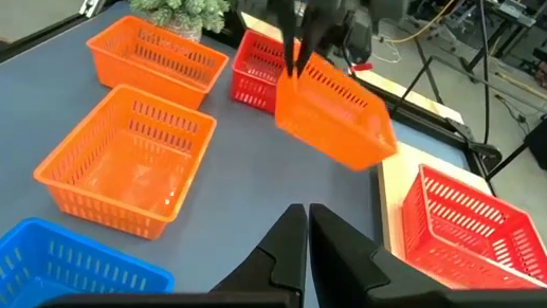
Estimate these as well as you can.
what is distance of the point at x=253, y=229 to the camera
37 centimetres.
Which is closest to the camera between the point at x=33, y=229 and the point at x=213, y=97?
The point at x=33, y=229.
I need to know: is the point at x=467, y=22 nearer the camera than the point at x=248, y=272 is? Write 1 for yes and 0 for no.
0
